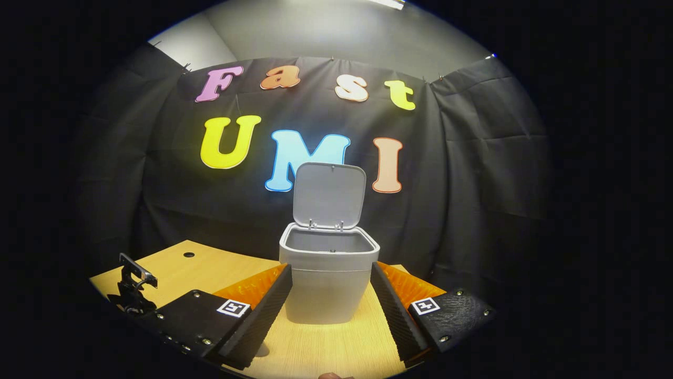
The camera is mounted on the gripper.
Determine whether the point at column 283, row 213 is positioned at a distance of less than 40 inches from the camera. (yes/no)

yes

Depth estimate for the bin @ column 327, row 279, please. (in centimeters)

28.2 centimeters

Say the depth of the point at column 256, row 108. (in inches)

25.8 inches

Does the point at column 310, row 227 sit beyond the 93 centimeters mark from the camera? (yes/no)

no

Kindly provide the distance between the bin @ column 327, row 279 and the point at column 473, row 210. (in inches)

31.2 inches

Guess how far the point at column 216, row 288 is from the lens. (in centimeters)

33.4 centimeters

